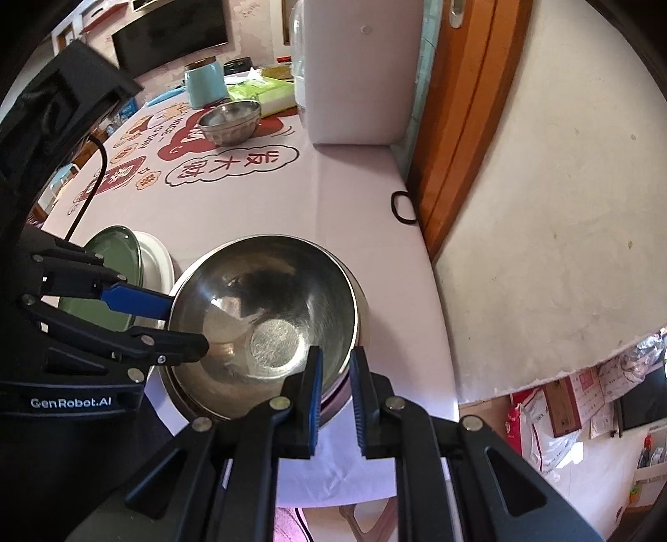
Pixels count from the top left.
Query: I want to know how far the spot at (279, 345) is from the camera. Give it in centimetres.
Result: Estimated at 16.2 cm.
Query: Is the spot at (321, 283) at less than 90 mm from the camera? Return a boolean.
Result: False
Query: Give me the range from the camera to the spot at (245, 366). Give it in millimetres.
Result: Close to 151 mm.
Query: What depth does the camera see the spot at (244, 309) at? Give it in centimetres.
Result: 16.7 cm.
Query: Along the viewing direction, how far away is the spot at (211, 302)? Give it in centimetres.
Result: I'd estimate 15.9 cm.
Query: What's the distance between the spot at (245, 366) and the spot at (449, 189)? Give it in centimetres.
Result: That's roughly 21.8 cm.
